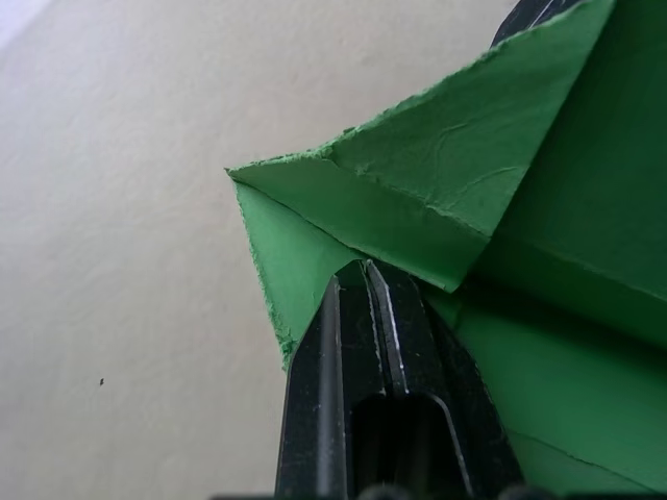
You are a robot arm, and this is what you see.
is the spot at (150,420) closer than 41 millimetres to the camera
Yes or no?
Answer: No.
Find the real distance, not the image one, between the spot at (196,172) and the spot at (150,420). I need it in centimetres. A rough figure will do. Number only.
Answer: 6
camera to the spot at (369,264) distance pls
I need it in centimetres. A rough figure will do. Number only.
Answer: 9
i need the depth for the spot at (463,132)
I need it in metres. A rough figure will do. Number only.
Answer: 0.06
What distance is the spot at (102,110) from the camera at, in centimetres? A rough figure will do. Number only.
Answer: 12
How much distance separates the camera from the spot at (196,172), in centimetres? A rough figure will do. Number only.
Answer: 11
